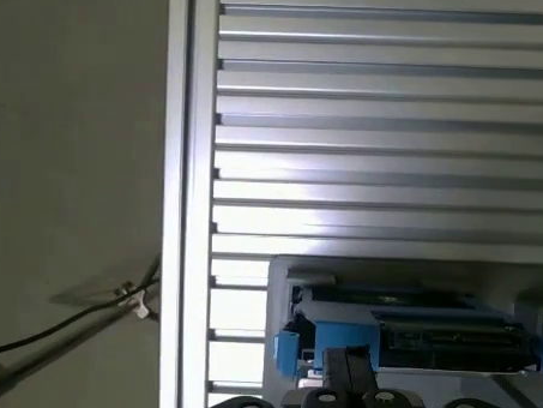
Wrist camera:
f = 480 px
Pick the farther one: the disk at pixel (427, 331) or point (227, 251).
point (227, 251)
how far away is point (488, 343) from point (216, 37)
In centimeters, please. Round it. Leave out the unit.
28
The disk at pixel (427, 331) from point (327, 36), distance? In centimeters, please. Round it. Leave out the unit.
23
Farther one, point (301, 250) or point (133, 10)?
point (133, 10)
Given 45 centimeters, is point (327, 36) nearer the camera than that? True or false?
true
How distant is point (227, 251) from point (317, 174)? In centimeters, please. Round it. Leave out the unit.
9
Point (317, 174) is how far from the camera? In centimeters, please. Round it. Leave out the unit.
35
